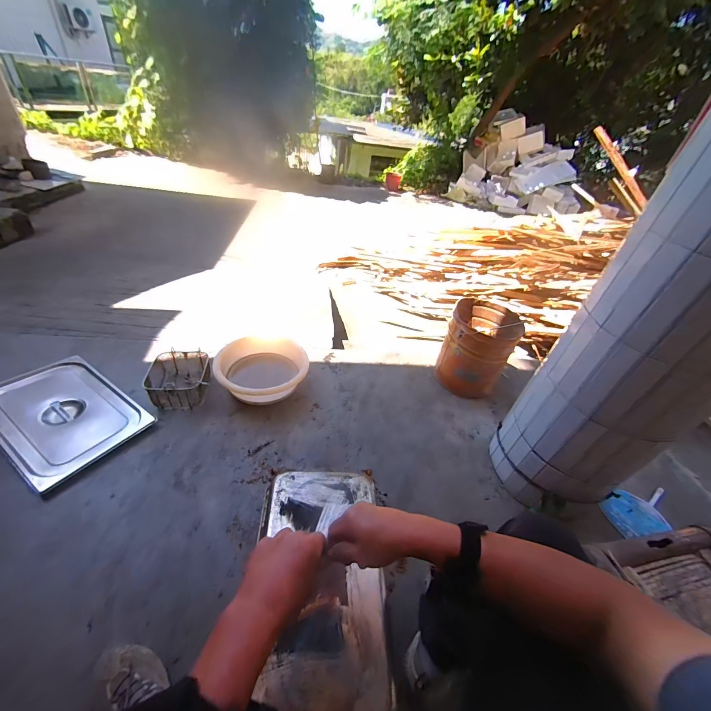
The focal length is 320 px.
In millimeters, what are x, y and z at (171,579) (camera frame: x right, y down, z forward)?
(-494, 601, 857)

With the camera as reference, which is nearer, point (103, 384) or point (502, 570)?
point (502, 570)

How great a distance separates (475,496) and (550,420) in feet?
1.209

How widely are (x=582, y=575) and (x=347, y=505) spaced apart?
23.55 inches

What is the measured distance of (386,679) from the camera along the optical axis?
0.587m

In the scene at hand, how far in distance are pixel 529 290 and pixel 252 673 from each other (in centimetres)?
255.1

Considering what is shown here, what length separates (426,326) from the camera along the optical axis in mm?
2616

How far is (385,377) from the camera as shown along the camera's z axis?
58.69 inches

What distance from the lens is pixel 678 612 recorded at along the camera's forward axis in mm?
611

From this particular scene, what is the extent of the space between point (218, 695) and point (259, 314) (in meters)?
1.985

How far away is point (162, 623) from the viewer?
778 millimetres

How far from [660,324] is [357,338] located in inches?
72.44

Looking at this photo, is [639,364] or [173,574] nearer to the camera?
[639,364]

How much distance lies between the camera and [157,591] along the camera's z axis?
0.835 meters

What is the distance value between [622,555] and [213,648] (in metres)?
0.798

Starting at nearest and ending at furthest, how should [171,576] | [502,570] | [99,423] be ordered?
[502,570] < [171,576] < [99,423]

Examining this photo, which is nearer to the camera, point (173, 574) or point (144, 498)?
point (173, 574)

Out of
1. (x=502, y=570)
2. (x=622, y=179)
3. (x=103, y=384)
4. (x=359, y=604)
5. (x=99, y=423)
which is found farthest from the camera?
(x=622, y=179)

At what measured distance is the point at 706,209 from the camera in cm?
62.2

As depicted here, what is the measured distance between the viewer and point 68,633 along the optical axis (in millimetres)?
777

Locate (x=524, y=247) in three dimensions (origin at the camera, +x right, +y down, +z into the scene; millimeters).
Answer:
(1250, -797, 2361)

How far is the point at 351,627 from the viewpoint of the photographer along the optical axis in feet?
2.110

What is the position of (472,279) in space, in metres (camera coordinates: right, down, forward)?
(0.926, -0.602, 2.532)
